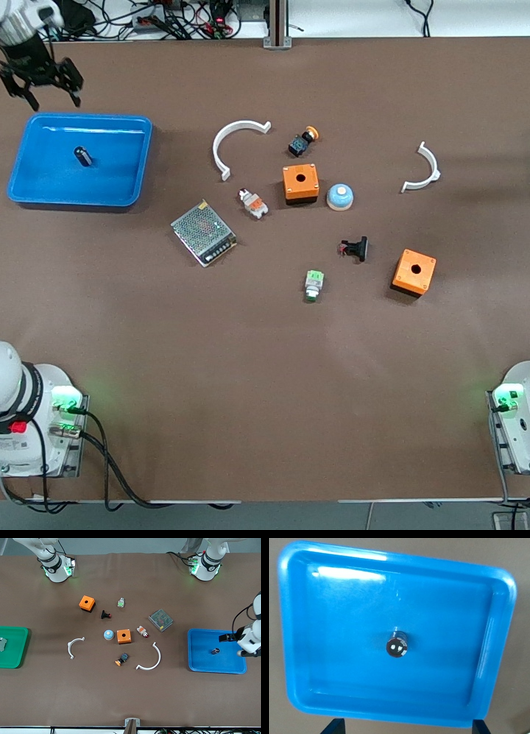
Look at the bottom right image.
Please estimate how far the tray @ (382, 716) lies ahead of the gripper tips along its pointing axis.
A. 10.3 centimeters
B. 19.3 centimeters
B
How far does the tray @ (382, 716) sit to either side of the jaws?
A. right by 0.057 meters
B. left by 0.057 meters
B
